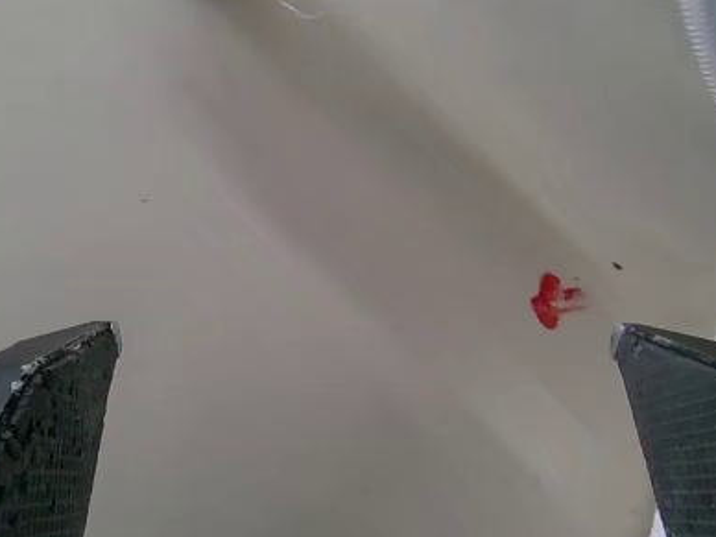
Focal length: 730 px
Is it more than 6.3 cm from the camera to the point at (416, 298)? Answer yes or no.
Yes.

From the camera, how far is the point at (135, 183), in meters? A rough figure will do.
Around 0.14 m.

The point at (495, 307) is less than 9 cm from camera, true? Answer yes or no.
No.

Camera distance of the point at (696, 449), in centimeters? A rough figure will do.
Close to 8 cm.

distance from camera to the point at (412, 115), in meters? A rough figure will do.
About 0.17 m from the camera.

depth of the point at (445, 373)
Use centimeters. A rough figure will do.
Depth: 14 cm.

